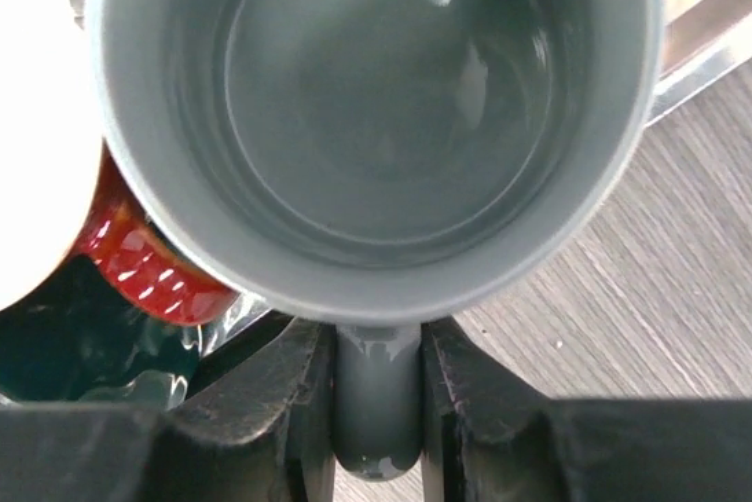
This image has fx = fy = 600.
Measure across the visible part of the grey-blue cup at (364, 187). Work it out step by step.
True span ≈ 8.1 cm
Edge pixels: (131, 187), (611, 187)
Span in the image = 611 − 131 = 480 px
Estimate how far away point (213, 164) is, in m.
0.12
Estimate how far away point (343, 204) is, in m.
0.14
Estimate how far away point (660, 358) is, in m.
0.21
